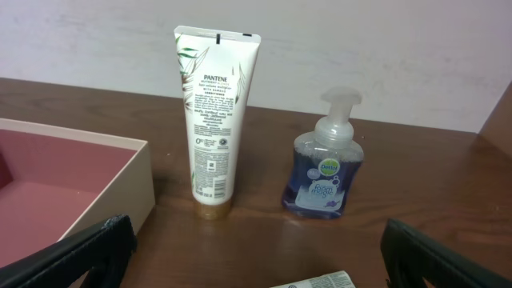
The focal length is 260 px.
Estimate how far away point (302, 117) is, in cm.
60.0
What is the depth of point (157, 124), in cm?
49.6
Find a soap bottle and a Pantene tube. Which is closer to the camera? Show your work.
Soap bottle: pixel (328, 154), depth ≈ 28.1 cm
Pantene tube: pixel (218, 53), depth ≈ 22.9 cm
Depths: 22.9 < 28.1
Closer to the camera: Pantene tube
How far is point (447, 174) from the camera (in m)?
0.462
